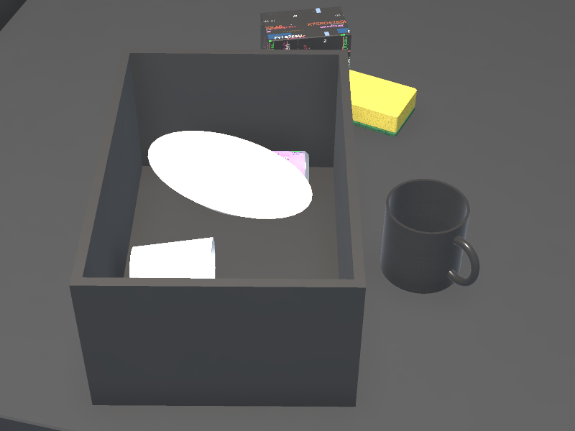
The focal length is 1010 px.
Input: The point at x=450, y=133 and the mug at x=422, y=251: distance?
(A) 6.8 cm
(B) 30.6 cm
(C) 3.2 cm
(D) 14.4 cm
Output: B
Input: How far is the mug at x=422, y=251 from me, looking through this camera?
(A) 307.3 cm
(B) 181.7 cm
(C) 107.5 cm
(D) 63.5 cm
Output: C
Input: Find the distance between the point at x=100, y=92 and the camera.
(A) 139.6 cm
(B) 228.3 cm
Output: A
